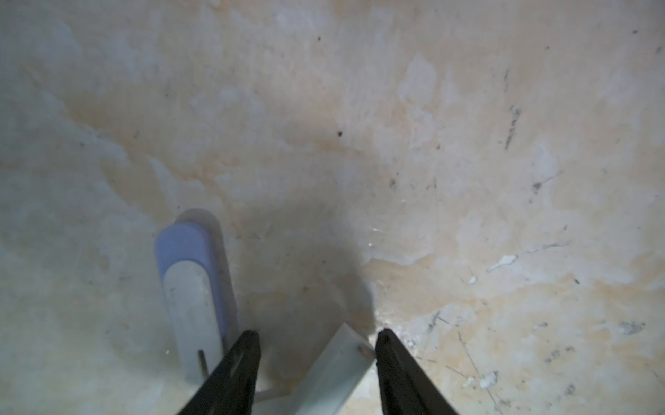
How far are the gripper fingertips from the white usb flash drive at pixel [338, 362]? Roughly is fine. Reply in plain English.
I'd put it at 0.01 metres.
